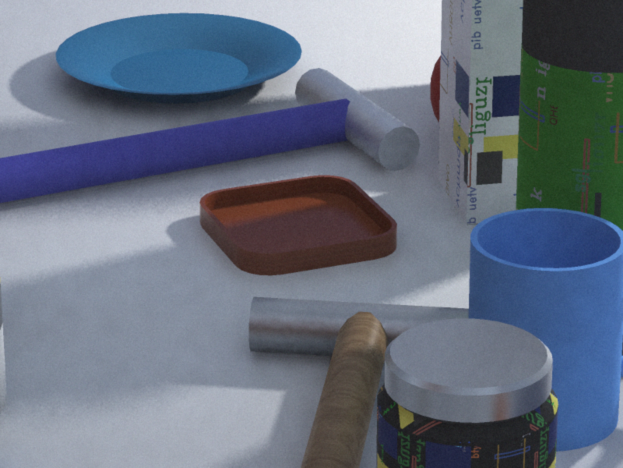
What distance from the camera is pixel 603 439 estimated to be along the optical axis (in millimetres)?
1122

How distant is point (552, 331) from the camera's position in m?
1.088

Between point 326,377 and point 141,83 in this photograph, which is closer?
point 326,377

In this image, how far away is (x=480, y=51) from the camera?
1.308 meters

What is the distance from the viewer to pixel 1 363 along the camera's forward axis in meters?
1.143

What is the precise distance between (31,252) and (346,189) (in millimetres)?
182

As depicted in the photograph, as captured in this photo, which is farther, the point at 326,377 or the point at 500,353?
the point at 326,377

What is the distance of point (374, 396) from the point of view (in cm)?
113.0

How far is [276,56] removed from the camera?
5.128ft

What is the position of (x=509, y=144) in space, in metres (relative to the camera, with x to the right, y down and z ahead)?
(0.107, -0.048, 1.333)

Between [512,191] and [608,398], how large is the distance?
24.9cm

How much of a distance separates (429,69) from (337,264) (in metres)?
0.311

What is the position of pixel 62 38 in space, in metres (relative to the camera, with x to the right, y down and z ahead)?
(-0.164, -0.129, 1.634)

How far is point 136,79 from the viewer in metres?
1.550

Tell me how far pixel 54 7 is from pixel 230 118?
0.814ft

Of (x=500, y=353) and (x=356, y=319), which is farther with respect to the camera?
(x=356, y=319)

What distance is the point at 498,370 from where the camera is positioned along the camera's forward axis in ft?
2.977
